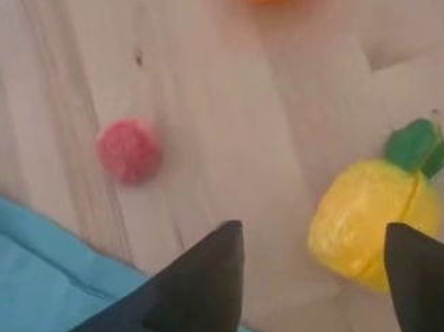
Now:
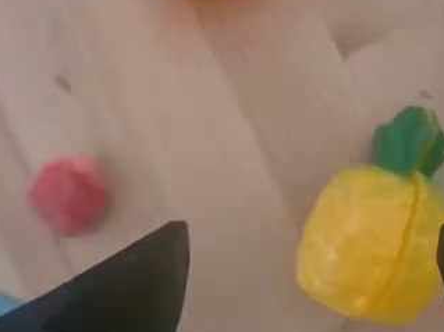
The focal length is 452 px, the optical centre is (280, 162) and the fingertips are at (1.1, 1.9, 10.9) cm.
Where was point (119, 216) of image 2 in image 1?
[166, 174]
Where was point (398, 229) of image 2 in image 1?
[396, 212]
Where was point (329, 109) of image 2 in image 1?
[353, 111]
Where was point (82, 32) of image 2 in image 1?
[159, 20]
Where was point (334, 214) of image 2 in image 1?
[346, 194]
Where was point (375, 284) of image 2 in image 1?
[370, 251]
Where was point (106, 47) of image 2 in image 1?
[177, 35]
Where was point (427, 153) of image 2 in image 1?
[429, 157]
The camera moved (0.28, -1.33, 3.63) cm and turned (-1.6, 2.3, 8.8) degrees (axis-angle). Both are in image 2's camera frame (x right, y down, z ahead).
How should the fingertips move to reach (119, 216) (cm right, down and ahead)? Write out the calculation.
Match in image 1: (166, 174)
Lens distortion: small
With the camera's turn undone = (166, 174) rotated by (1.6, -2.3, -8.8) degrees = (149, 180)
Disparity in y = 180 - 216 = -36 px
Pixels from centre = 180 - 162 = 18 px
Depth = (focal length · move down - pixels from centre · move ahead) / disparity = (452 · (-1.33) - 18 · 3.63) / (-36) = (-601.16 - 65.34) / (-36) = -666.5 / (-36) = 18.5 cm
Right of the camera = (x - centre x) · depth / focal length = (119 - 280) · 18.5 / 452 = -6.6 cm
Down from the camera = (y - centre y) · depth / focal length = (216 - 162) · 18.5 / 452 = 2.2 cm
From the fingertips = (right, down, depth) - fingertips = (-6.6, 2.2, 18.5) - (1.1, 1.9, 10.9) = (-7.7, 0.3, 7.6) cm
Between the fingers? no
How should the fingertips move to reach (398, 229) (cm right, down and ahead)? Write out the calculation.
Match in image 1: (396, 212)
Lens distortion: small
With the camera's turn undone = (396, 212) rotated by (1.6, -2.3, -8.8) degrees = (382, 182)
Disparity in y = 182 - 229 = -47 px
Pixels from centre = 182 - 162 = 20 px
Depth = (focal length · move down - pixels from centre · move ahead) / disparity = (452 · (-1.33) - 20 · 3.63) / (-47) = (-601.16 - 72.6) / (-47) = -673.76 / (-47) = 14.3 cm
Right of the camera = (x - centre x) · depth / focal length = (398 - 280) · 14.3 / 452 = 3.7 cm
Down from the camera = (y - centre y) · depth / focal length = (229 - 162) · 14.3 / 452 = 2.1 cm
From the fingertips = (right, down, depth) - fingertips = (3.7, 2.1, 14.3) - (1.1, 1.9, 10.9) = (2.6, 0.2, 3.4) cm
Between the fingers? no
